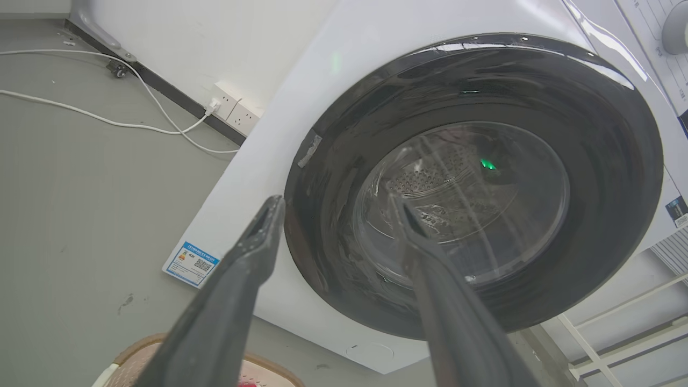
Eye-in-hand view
**Question:** please estimate depth for the surface at [73, 271]
Reply in plain English.
**Answer:** About 46 centimetres from the camera.

**Question:** please estimate depth for the surface at [357, 29]
Reply in plain English.
**Answer:** About 27 centimetres from the camera.

**Question:** please estimate depth for the surface at [246, 37]
Reply in plain English.
**Answer:** About 85 centimetres from the camera.

**Question:** please estimate depth for the surface at [129, 155]
Reply in plain English.
**Answer:** About 70 centimetres from the camera.

**Question:** please estimate depth for the surface at [74, 94]
Reply in plain English.
**Answer:** About 71 centimetres from the camera.

**Question:** please estimate depth for the surface at [512, 292]
Reply in plain English.
**Answer:** About 43 centimetres from the camera.

